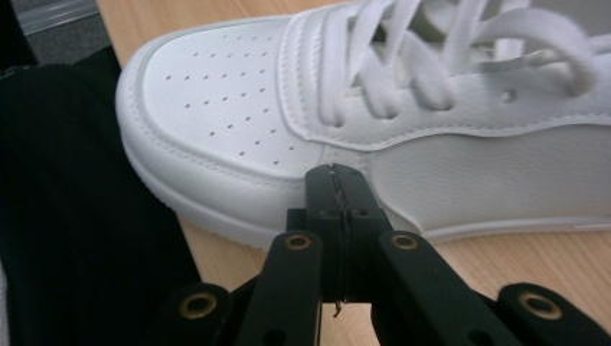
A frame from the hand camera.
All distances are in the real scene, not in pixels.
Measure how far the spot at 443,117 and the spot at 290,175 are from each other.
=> ~5.0 centimetres
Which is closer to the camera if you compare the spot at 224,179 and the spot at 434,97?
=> the spot at 434,97
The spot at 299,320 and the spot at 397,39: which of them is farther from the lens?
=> the spot at 397,39
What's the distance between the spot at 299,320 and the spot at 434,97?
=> ~7.4 centimetres
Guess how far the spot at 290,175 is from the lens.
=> ~10.3 centimetres
